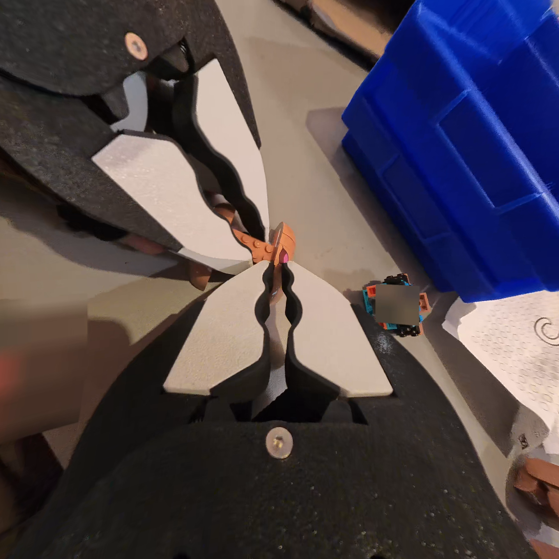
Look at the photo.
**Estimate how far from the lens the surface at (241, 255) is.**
Maybe 126 millimeters.

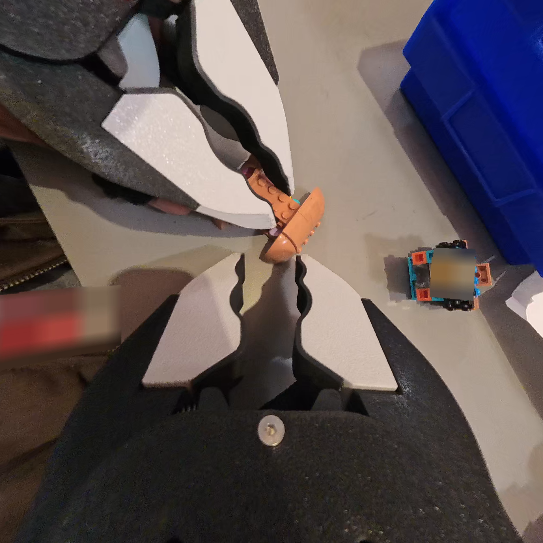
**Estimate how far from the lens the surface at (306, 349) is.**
Maybe 72 millimeters.

